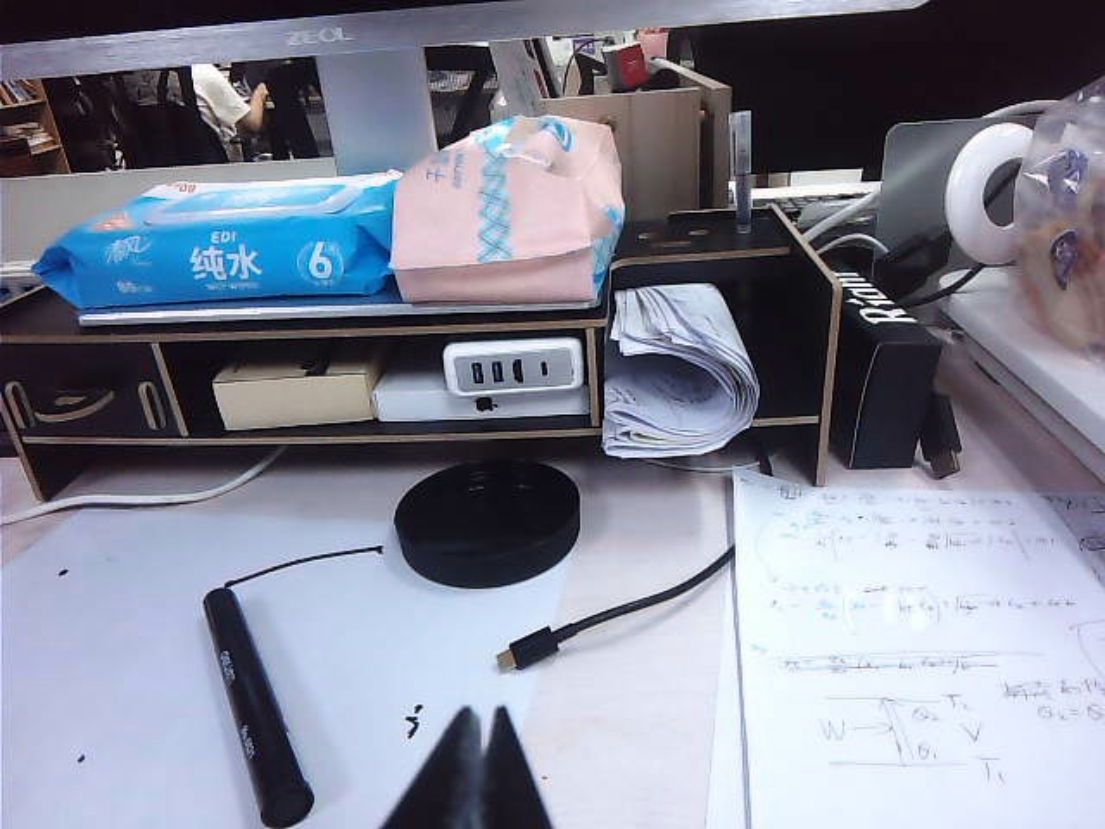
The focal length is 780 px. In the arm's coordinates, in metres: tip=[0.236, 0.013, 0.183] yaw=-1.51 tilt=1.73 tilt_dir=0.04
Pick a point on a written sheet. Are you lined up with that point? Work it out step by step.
Written sheet: pixel (922, 629)
Where the gripper would land, going straight down: below the picture
Gap right in the picture ~ 0.150 m
Gap up in the picture ~ 0.208 m
Picture right, in the arm's axes = (cos(yaw), sin(yaw)) = (cos(-1.51), sin(-1.51)) = (0.061, -0.998)
Picture up, in the arm's axes = (-sin(yaw), cos(yaw)) = (0.998, 0.061)
Move = gap right * picture right + gap up * picture up = 0.150 * (0.061, -0.998) + 0.208 * (0.998, 0.061) = (0.217, -0.137) m
Goal = tip + move = (0.236, 0.013) + (0.217, -0.137) = (0.453, -0.124) m
Distance to move = sqrt(0.217**2 + (-0.137)**2) = 0.257 m
Lined up (within 0.02 m)? 0.257 >= 0.02, so no
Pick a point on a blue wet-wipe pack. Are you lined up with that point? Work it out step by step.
Blue wet-wipe pack: pixel (185, 242)
Where the gripper would land, going straight down: below the picture
Gap right in the picture ~ -0.199 m
Gap up in the picture ~ 0.349 m
Picture right, in the arm's axes = (cos(yaw), sin(yaw)) = (cos(-1.51), sin(-1.51)) = (0.061, -0.998)
Picture up, in the arm's axes = (-sin(yaw), cos(yaw)) = (0.998, 0.061)
Move = gap right * picture right + gap up * picture up = -0.199 * (0.061, -0.998) + 0.349 * (0.998, 0.061) = (0.336, 0.220) m
Goal = tip + move = (0.236, 0.013) + (0.336, 0.220) = (0.572, 0.233) m
Distance to move = sqrt(0.336**2 + 0.220**2) = 0.402 m
Lined up (within 0.02 m)? 0.402 >= 0.02, so no
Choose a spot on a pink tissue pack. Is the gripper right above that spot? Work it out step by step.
Pink tissue pack: pixel (511, 215)
Where the gripper would land, going straight down: below the picture
Gap right in the picture ~ -0.022 m
Gap up in the picture ~ 0.338 m
Picture right, in the arm's axes = (cos(yaw), sin(yaw)) = (cos(-1.51), sin(-1.51)) = (0.061, -0.998)
Picture up, in the arm's axes = (-sin(yaw), cos(yaw)) = (0.998, 0.061)
Move = gap right * picture right + gap up * picture up = -0.022 * (0.061, -0.998) + 0.338 * (0.998, 0.061) = (0.336, 0.043) m
Goal = tip + move = (0.236, 0.013) + (0.336, 0.043) = (0.572, 0.056) m
Distance to move = sqrt(0.336**2 + 0.043**2) = 0.339 m
Lined up (within 0.02 m)? 0.339 >= 0.02, so no
